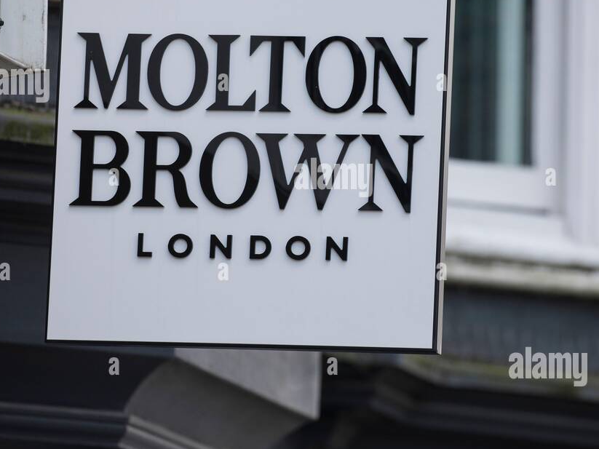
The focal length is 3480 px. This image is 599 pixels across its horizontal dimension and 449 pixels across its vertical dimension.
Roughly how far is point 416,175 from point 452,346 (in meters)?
7.23

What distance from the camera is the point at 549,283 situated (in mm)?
15280

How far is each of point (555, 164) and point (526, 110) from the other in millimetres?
301

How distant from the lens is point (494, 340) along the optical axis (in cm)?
1521

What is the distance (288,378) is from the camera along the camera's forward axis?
42.2 ft

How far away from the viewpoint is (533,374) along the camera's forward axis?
1521 centimetres

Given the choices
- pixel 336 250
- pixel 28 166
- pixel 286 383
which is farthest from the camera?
pixel 286 383

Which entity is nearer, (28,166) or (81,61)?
(81,61)

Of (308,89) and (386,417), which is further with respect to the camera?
(386,417)

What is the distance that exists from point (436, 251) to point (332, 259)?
236 mm

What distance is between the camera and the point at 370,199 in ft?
26.0

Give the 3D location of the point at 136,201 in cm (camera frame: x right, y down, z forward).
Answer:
(-37, -5, 794)

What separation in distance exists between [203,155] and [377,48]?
49cm

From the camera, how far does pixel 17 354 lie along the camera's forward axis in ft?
35.3

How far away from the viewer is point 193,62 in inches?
318

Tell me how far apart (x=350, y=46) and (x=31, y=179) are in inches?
95.4

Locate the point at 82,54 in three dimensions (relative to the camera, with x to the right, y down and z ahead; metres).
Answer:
(-0.50, -0.39, 8.08)

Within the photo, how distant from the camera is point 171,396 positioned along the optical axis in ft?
38.1

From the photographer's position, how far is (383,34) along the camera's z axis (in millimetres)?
8106

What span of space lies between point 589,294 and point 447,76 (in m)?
7.39

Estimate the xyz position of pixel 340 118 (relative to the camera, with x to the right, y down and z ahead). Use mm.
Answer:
(95, -241, 7952)

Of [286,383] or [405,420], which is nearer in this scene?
[286,383]

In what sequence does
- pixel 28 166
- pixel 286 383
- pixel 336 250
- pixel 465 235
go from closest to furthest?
pixel 336 250
pixel 28 166
pixel 286 383
pixel 465 235
